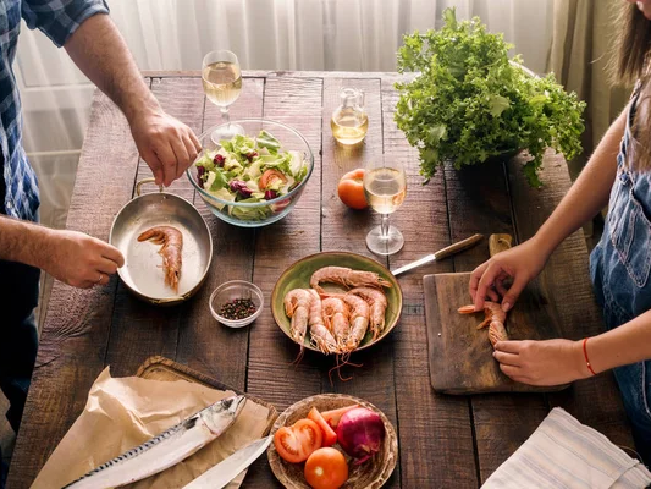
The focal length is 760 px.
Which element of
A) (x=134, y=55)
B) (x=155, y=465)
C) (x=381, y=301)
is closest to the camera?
(x=155, y=465)

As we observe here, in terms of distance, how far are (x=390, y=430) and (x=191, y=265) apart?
2.01 ft

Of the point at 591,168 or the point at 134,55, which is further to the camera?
the point at 134,55

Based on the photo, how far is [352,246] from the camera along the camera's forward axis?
180 centimetres

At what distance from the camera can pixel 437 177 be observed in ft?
6.42

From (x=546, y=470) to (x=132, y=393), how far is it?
80 centimetres

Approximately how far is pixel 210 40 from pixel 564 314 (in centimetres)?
198

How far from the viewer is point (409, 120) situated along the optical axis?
183cm

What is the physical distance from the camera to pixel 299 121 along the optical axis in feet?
6.87

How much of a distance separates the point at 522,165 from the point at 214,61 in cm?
85

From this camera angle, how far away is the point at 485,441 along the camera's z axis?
4.75ft

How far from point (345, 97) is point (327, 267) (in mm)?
524

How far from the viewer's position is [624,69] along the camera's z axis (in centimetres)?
152

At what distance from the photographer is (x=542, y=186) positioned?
192 cm

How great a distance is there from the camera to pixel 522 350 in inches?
59.6

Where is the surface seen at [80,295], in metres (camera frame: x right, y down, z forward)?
(-0.55, 0.11, 1.71)

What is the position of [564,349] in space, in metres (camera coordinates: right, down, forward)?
(0.47, 0.20, 1.48)

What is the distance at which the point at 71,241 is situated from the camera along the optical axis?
1.60 metres

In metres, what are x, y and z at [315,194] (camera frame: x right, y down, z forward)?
(-0.02, -0.12, 1.92)

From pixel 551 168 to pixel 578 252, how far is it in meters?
0.28

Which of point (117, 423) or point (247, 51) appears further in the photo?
point (247, 51)

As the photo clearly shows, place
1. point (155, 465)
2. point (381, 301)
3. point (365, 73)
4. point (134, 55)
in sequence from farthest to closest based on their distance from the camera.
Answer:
point (134, 55) > point (365, 73) > point (381, 301) > point (155, 465)

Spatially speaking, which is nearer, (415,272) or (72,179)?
(415,272)
